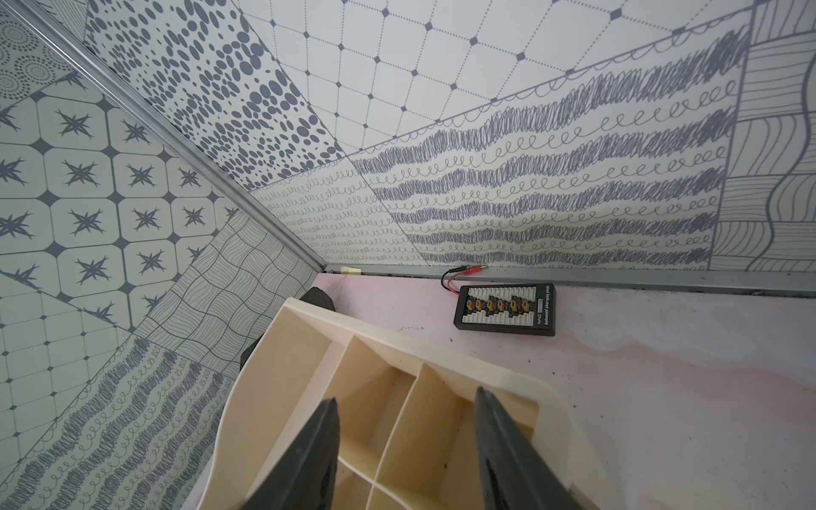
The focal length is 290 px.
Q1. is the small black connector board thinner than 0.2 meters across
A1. Yes.

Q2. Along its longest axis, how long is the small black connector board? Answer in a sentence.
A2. I'd put the small black connector board at 0.141 meters.

